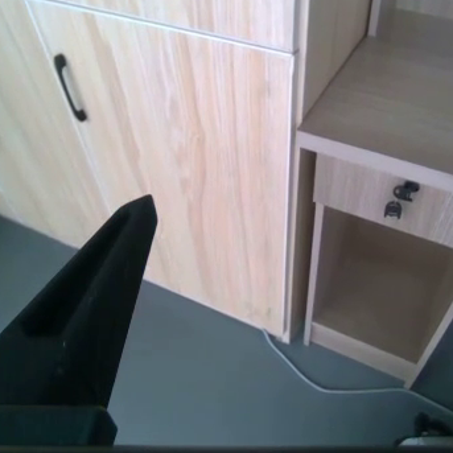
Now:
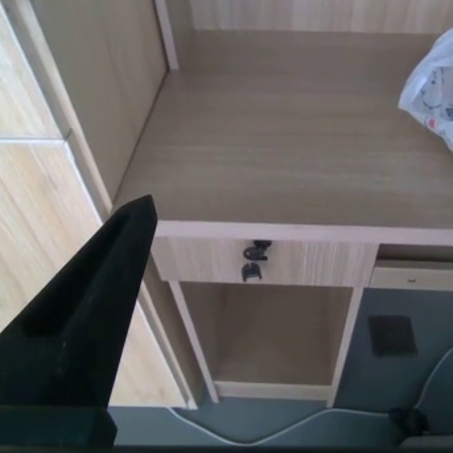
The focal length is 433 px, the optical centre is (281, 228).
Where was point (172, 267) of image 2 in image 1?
[326, 190]
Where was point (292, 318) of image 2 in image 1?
[397, 296]
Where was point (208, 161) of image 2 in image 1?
[383, 110]
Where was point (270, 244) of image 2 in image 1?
[417, 189]
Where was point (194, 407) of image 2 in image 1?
[287, 341]
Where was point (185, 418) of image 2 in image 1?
[277, 348]
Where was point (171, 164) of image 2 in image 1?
[352, 105]
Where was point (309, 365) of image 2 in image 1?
[402, 338]
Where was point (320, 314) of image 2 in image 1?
[425, 301]
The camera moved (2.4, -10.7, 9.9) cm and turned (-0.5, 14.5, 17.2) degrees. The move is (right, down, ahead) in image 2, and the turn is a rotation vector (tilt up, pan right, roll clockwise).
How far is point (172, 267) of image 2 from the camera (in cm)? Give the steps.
Same point in image 1: (326, 190)
Lens distortion: small
With the camera's turn undone = (326, 190) rotated by (0.5, -14.5, -17.2) degrees = (203, 191)
Parallax in y = 191 − 267 = -76 px
Pixels from centre = 191 − 228 = -37 px
Depth = (focal length × move down − pixels from centre × move ahead) ÷ parallax = (433 × (-10.7) − (-37) × 9.9) ÷ (-76) = (-4633.1 − (-366.3)) ÷ (-76) = -4266.8 ÷ (-76) = 56.1 cm
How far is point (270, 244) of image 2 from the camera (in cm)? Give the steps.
Same point in image 1: (417, 189)
Lens distortion: small
With the camera's turn undone = (417, 189) rotated by (0.5, -14.5, -17.2) degrees = (288, 166)
Parallax in y = 166 − 244 = -78 px
Pixels from centre = 166 − 228 = -62 px
Depth = (focal length × move down − pixels from centre × move ahead) ÷ parallax = (433 × (-10.7) − (-62) × 9.9) ÷ (-78) = (-4633.1 − (-613.8)) ÷ (-78) = -4019.3 ÷ (-78) = 51.5 cm
